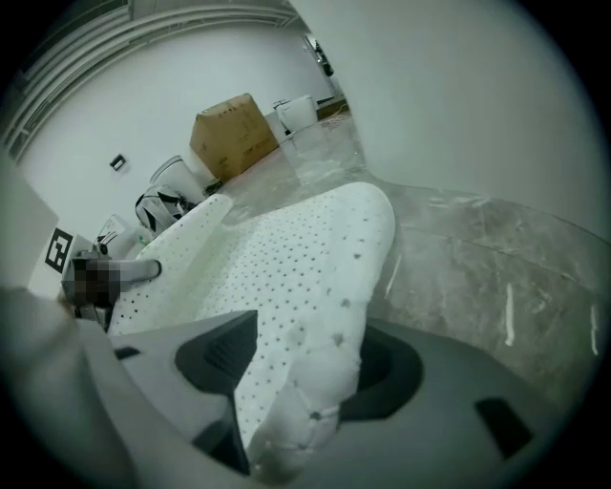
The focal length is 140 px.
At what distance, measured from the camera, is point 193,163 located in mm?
1442

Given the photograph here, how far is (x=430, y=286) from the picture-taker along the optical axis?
95 millimetres

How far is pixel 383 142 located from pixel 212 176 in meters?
2.067

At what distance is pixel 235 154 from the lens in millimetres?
1091

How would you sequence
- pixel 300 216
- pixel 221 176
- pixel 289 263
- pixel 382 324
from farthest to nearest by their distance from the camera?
pixel 221 176, pixel 300 216, pixel 289 263, pixel 382 324

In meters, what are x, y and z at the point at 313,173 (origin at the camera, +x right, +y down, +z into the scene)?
(0.042, -0.191, 0.368)

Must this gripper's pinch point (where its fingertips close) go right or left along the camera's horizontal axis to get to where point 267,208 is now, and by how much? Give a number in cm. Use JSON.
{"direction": "left", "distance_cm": 6.7}

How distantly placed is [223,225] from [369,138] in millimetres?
430

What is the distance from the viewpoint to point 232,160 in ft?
3.632

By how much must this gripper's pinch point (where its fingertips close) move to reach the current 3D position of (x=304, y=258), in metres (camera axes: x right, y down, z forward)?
(0.013, -0.038, 0.038)

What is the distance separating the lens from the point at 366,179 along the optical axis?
0.241m

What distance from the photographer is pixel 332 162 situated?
36.5 centimetres

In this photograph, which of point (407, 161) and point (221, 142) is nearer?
point (407, 161)

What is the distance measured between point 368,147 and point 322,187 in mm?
119

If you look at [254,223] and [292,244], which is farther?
[254,223]

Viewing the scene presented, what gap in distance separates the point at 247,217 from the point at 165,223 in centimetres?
90.4

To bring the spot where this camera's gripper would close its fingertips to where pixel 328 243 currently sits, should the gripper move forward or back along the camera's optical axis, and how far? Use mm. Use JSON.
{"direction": "forward", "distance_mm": 36}

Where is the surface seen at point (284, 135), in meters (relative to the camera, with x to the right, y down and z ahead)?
(-0.171, -1.420, 1.626)

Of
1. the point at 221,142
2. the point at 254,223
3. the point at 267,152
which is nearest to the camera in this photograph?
the point at 254,223

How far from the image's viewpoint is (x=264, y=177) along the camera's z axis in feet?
1.967

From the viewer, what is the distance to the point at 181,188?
0.924 m

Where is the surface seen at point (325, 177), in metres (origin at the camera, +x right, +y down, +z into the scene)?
(0.064, -0.157, 0.321)

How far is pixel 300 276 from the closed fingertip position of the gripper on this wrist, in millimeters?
38

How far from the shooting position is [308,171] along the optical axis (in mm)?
396

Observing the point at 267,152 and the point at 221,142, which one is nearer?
the point at 221,142

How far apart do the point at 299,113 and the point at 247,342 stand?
2.663 m

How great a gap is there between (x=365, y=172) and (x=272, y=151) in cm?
136.9
